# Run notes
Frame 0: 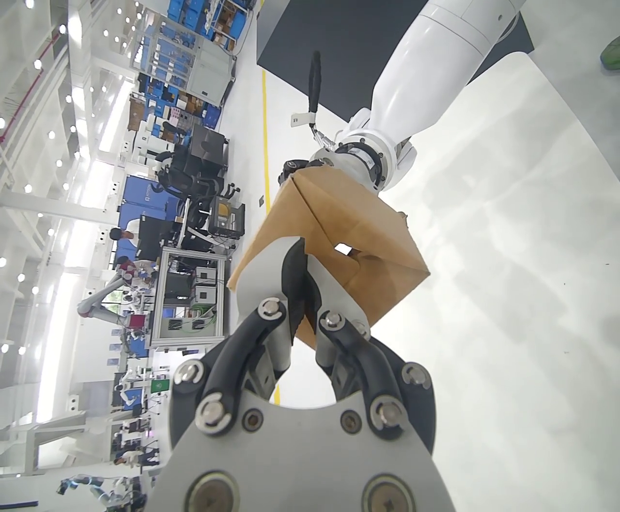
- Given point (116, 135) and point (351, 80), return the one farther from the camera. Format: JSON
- {"value": "point (116, 135)"}
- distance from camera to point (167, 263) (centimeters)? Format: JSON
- {"value_cm": 291}
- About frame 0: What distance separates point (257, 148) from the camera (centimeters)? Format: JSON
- {"value_cm": 317}
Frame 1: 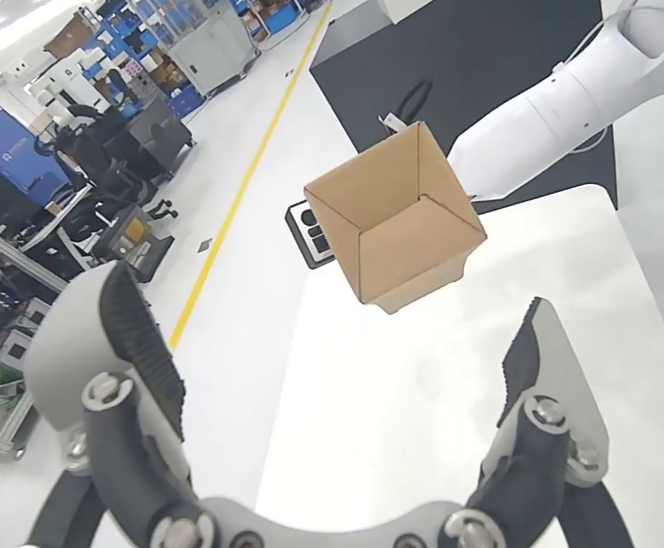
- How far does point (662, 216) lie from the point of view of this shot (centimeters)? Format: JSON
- {"value_cm": 125}
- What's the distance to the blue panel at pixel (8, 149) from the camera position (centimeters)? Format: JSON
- {"value_cm": 645}
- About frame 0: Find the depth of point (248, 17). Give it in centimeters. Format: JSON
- {"value_cm": 496}
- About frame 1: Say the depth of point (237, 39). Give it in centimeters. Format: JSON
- {"value_cm": 582}
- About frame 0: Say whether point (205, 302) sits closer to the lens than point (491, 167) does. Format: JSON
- {"value": false}
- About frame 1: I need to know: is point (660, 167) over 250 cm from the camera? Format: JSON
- {"value": false}
